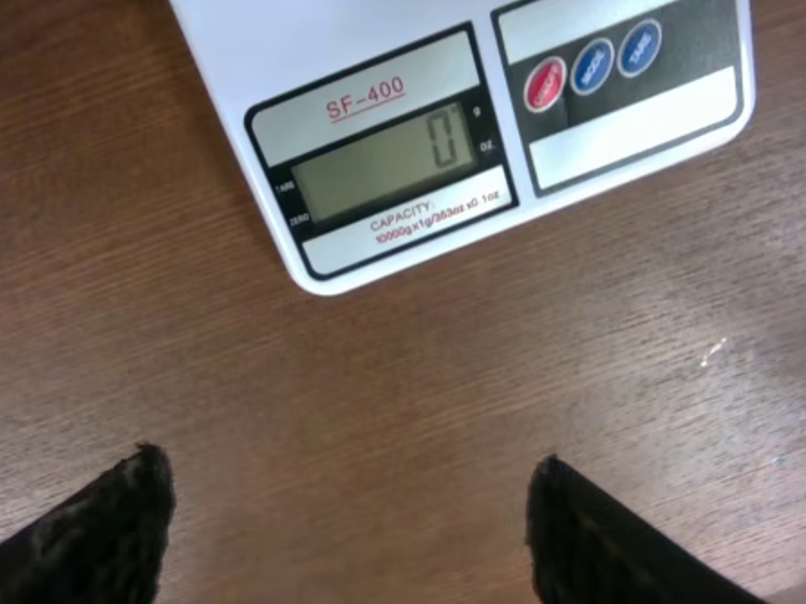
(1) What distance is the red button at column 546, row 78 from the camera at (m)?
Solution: 0.17
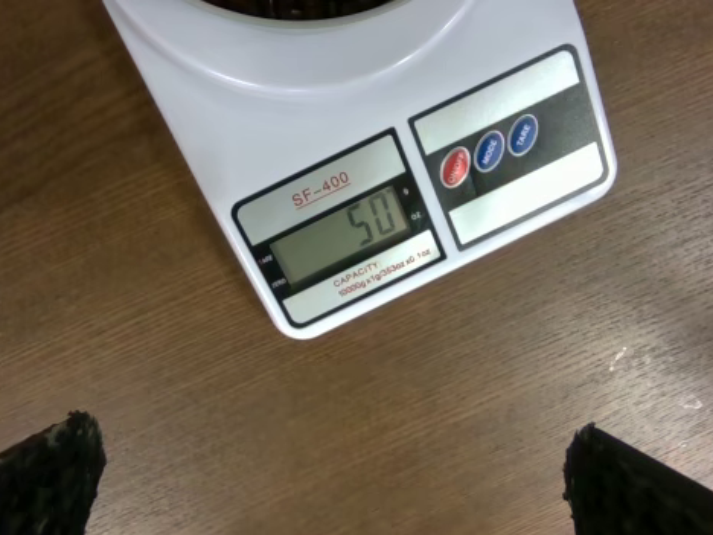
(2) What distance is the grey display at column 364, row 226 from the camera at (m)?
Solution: 0.19
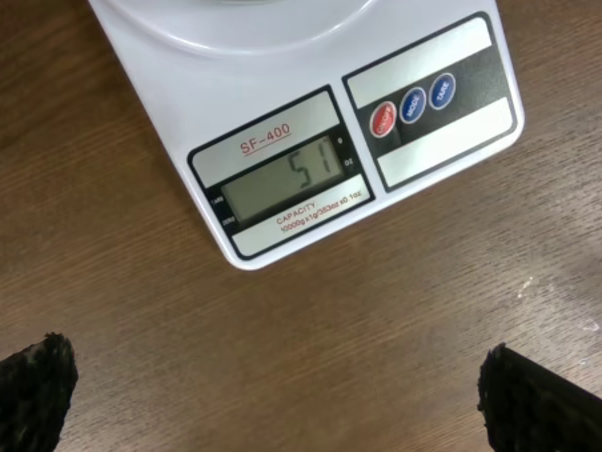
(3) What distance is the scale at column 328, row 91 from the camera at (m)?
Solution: 0.18
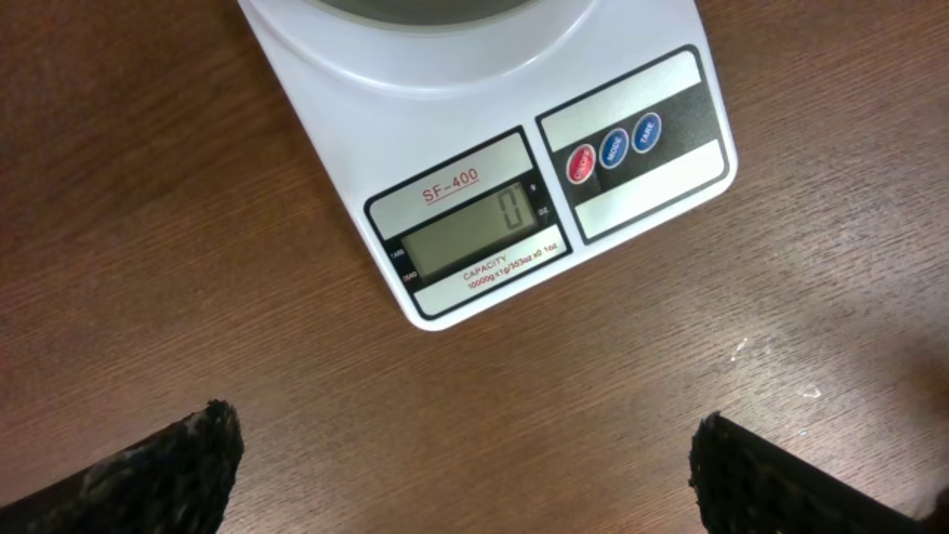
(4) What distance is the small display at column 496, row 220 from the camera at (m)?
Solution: 0.19
